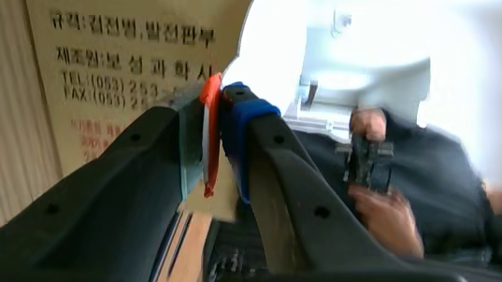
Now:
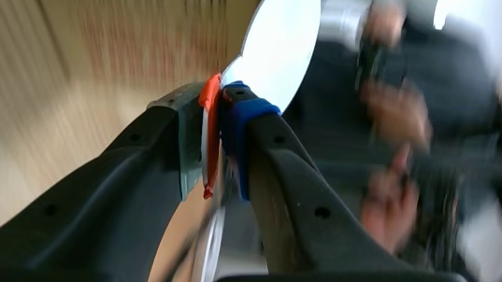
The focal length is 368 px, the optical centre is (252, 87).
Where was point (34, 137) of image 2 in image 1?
hidden
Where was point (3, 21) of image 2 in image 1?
[9, 121]
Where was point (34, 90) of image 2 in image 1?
[24, 187]
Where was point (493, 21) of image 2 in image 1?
[471, 129]
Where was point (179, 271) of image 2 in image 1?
out of view
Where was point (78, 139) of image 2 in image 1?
hidden
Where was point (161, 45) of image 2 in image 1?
hidden
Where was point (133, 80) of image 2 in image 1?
hidden
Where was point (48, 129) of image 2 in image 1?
hidden
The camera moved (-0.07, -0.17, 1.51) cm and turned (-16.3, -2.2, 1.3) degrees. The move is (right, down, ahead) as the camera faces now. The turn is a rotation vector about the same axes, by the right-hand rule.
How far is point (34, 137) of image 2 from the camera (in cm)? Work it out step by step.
Match in image 1: hidden, so can't triangulate
Depth ≈ 16.9 cm
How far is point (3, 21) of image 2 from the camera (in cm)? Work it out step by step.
Match in image 1: (9, 121)
Lens distortion: small
Corrected for the turn = (9, 121) rotated by (16.3, 2.2, -1.3) degrees = (26, 21)
Shift in x = 26 − 3 = 23 px
Pixels from centre = 26 − 252 = -226 px
Depth = (focal length × move right − pixels from centre × move ahead) / shift = (368 × (-0.07) − (-226) × 1.51) / 23 = (-25.76 − (-341.26)) / 23 = 315.5 / 23 = 13.7 cm
